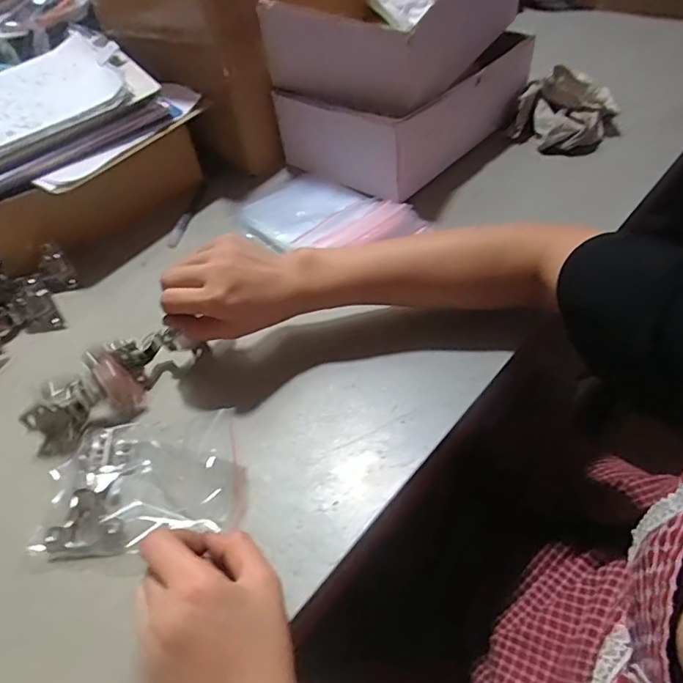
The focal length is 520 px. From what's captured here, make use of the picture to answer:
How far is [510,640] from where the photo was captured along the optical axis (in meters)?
0.489

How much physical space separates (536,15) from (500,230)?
84.6 cm

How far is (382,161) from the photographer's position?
25.26 inches

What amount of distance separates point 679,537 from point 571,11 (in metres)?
1.092

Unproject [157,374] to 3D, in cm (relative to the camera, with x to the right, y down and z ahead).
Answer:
(-17.5, 3.2, 50.0)

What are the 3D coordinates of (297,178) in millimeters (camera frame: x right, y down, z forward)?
(-58, -216, 695)

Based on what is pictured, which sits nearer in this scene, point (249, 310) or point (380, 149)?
point (249, 310)

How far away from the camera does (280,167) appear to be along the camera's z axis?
0.734 metres

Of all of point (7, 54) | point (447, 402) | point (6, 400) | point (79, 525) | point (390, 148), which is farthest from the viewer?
point (7, 54)

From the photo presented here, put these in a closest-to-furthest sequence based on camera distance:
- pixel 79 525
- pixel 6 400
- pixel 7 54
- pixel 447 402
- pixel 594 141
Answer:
pixel 79 525, pixel 447 402, pixel 6 400, pixel 594 141, pixel 7 54

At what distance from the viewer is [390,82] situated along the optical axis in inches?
23.47

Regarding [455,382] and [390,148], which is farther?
[390,148]

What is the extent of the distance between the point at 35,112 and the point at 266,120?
26.9cm

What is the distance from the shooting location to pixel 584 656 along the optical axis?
0.405 meters

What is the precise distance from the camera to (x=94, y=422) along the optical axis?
0.459 metres

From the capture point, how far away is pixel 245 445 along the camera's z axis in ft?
1.421

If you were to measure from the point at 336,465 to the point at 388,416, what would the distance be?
0.061m

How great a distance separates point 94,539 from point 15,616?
66 mm

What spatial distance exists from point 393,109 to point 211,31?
0.227 metres

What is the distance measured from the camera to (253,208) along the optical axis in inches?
25.75

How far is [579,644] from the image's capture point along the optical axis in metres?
0.415

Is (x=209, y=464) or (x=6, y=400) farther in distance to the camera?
(x=6, y=400)

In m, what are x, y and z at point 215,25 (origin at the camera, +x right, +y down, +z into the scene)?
(-0.143, -0.357, 0.591)
